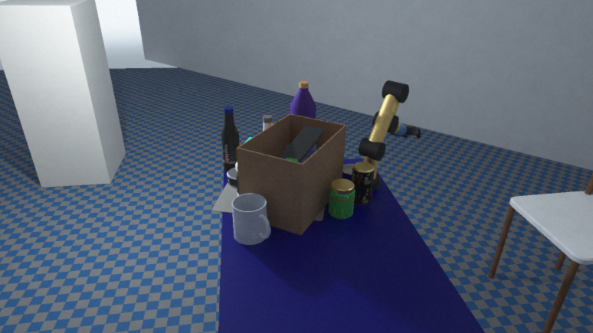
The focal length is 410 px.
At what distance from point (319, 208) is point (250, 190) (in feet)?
0.697

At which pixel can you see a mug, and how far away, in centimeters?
(250,221), 104.5 centimeters

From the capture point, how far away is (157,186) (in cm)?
275.4

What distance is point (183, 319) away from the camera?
5.809 feet

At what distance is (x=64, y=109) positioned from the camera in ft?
8.209

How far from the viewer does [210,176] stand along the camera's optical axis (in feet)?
9.460

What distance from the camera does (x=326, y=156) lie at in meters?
1.155

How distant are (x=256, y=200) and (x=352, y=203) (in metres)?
0.280

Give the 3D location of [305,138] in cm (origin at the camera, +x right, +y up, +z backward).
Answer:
(2.6, 8.1, -119.5)

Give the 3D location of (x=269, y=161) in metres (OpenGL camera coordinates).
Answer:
(-0.071, 0.014, -1.059)

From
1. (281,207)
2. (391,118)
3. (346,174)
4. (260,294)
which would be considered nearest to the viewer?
(260,294)

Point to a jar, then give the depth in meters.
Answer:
(342, 198), 1.148 meters

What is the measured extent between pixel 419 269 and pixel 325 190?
356 millimetres

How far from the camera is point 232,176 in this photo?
4.366 ft

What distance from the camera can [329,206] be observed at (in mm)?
1191

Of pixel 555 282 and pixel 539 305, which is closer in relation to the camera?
pixel 539 305

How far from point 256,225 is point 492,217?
1.939 m

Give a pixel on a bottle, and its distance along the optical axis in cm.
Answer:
(229, 140), 135.8 cm

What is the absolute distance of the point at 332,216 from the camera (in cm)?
118.9

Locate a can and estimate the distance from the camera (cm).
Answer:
(362, 182), 121.4 cm

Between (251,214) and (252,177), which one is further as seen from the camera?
(252,177)
